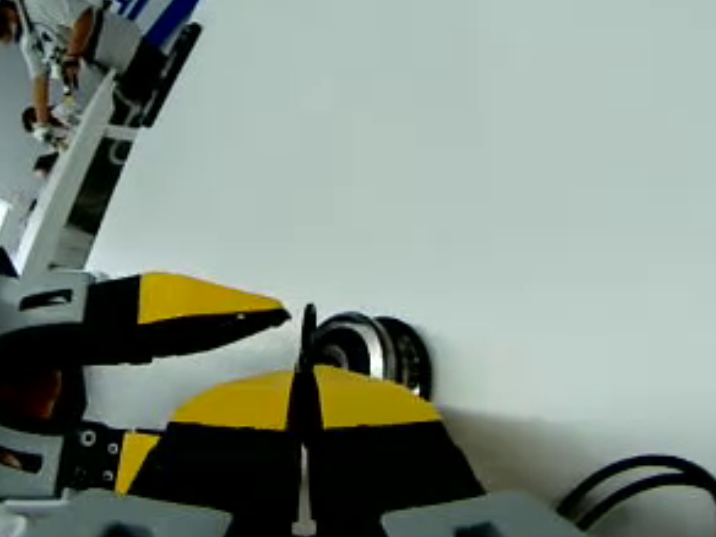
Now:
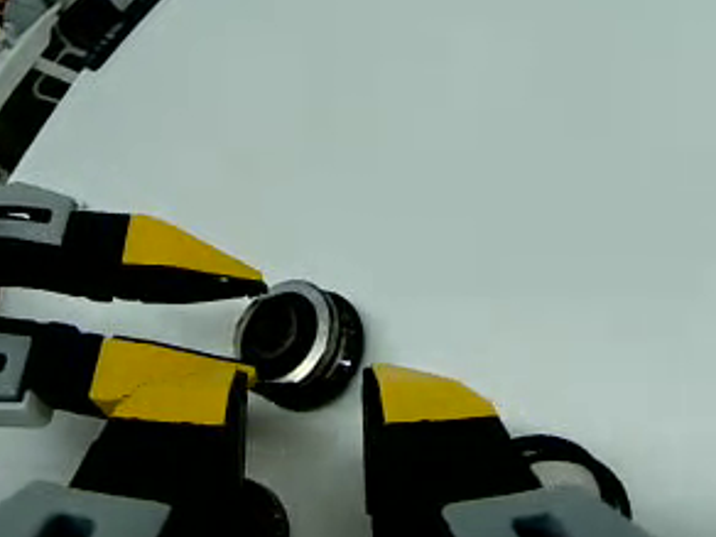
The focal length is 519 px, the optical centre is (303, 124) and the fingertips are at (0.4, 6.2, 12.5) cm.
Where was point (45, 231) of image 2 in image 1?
[68, 311]
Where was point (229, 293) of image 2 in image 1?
[251, 328]
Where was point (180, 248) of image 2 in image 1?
[195, 296]
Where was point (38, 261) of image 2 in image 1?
[69, 340]
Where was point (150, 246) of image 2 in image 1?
[165, 301]
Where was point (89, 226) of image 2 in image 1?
[107, 296]
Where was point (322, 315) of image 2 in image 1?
[374, 347]
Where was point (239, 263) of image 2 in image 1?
[257, 297]
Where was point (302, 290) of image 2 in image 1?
[350, 324]
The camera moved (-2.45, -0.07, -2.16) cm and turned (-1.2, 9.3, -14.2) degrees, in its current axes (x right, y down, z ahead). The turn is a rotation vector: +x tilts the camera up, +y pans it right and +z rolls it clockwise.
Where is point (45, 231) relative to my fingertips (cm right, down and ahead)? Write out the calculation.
In image 1: (68, 311)
Lens distortion: large, but it mostly cancels out here
Without the rotation = (68, 311) rotated by (1.2, -9.3, 14.2) degrees = (-83, 237)
Shift in x = -83 − 45 = -128 px
Pixels from centre = -83 − 303 = -386 px
Depth = (focal length × move right − pixels from centre × move ahead) / shift = (519 × (-2.45) − (-386) × (-2.16)) / (-128) = (-1271.55 − 833.76) / (-128) = -2105.31 / (-128) = 16.4 cm
Right of the camera ≈ -9.1 cm
Down from the camera ≈ 3.8 cm
From the fingertips = (right, down, depth) − fingertips = (-9.1, 3.8, 16.4) − (0.4, 6.2, 12.5) = (-9.5, -2.4, 3.9) cm
If I closed now, would that point be between the fingertips? no
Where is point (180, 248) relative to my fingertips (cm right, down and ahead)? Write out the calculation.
In image 1: (195, 296)
Lens distortion: small
Without the rotation = (195, 296) rotated by (1.2, -9.3, 14.2) degrees = (65, 249)
Shift in x = 65 − 180 = -115 px
Pixels from centre = 65 − 303 = -238 px
Depth = (focal length × move right − pixels from centre × move ahead) / shift = (519 × (-2.45) − (-238) × (-2.16)) / (-115) = (-1271.55 − 514.08) / (-115) = -1785.63 / (-115) = 15.5 cm
Right of the camera ≈ -3.8 cm
Down from the camera ≈ 3.9 cm
From the fingertips = (right, down, depth) − fingertips = (-3.8, 3.9, 15.5) − (0.4, 6.2, 12.5) = (-4.2, -2.3, 3.0) cm
If I closed now, would that point be between the fingertips? no
